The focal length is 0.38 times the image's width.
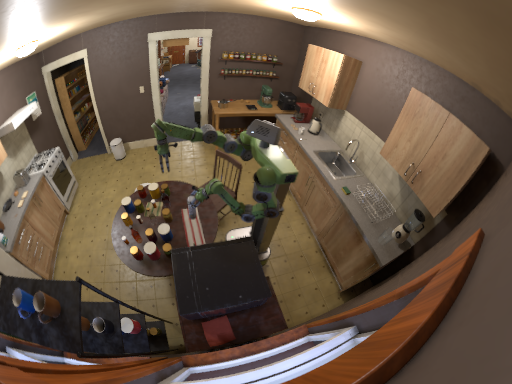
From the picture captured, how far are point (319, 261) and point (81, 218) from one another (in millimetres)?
3514

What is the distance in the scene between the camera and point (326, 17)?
124.5cm

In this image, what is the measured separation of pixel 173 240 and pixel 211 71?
2775 millimetres

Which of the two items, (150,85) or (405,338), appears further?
(150,85)

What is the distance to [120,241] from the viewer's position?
4.471ft

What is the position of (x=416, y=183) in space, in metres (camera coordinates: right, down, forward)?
(1.327, -0.070, 1.218)

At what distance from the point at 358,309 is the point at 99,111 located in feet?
13.764

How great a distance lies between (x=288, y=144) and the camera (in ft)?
9.205

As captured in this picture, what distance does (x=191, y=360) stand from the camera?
711mm

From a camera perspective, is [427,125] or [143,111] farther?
[143,111]

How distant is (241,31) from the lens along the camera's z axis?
7.823ft

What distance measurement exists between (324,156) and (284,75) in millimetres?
1952

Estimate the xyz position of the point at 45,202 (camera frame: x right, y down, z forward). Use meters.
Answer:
(-2.849, 0.142, 1.499)

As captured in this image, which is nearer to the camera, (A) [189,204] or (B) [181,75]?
(A) [189,204]

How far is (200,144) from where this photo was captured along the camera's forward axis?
3.640 m

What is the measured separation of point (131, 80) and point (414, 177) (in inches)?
155.76

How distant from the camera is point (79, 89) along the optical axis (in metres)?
2.630

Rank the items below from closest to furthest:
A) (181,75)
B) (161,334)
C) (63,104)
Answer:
(161,334), (63,104), (181,75)

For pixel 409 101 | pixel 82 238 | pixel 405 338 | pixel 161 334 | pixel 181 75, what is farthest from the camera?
pixel 181 75

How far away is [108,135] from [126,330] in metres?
3.543

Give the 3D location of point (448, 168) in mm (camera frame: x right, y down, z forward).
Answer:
(1409, -172, 911)

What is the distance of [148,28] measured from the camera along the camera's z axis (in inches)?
73.51

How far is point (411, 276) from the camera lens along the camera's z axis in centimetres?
62.6
